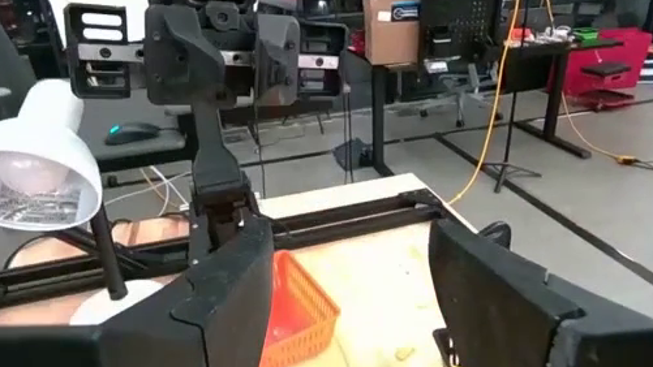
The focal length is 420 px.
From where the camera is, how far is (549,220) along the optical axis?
7.506ft

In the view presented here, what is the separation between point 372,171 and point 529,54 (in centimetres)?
119.6

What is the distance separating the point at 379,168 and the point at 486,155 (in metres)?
0.789

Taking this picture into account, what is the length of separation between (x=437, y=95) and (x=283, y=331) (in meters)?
3.647

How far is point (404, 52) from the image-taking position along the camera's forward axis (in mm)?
2320

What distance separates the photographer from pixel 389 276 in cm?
63.9

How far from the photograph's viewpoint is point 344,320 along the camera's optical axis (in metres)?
0.563

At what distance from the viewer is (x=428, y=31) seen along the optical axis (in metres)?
2.205

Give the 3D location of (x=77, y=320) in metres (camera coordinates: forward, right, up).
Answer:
(0.538, -0.319, -0.176)

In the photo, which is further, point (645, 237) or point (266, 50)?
point (645, 237)

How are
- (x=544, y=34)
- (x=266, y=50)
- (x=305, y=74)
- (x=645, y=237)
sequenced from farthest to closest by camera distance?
(x=544, y=34)
(x=645, y=237)
(x=305, y=74)
(x=266, y=50)

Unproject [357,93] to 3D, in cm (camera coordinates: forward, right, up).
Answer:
(360.4, 26.8, 78.0)

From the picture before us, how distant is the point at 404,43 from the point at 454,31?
266mm

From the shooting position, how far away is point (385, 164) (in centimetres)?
292.1

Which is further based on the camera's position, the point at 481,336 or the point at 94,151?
the point at 94,151

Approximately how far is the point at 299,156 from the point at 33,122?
2.722 m

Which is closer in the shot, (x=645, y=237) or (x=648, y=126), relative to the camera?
(x=645, y=237)

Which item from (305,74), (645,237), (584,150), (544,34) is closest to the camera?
(305,74)

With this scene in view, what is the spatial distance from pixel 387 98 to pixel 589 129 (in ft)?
5.406

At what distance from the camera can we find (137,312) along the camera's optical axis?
0.061 metres

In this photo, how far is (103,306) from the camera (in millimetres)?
560

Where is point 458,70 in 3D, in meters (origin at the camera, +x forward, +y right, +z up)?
(2.686, 0.843, 0.724)

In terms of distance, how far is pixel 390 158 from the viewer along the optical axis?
308.4 cm
